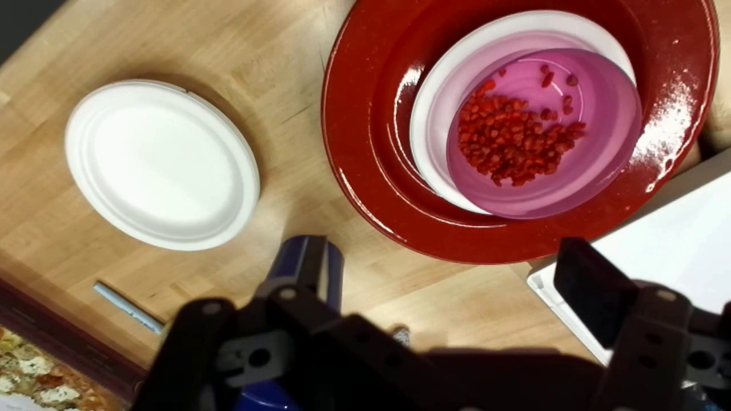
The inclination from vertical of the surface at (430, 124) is 72°.
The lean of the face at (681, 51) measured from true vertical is 74°.
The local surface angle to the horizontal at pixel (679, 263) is 2°.
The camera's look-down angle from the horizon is 56°.
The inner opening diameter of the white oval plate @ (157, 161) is 13.7 centimeters.
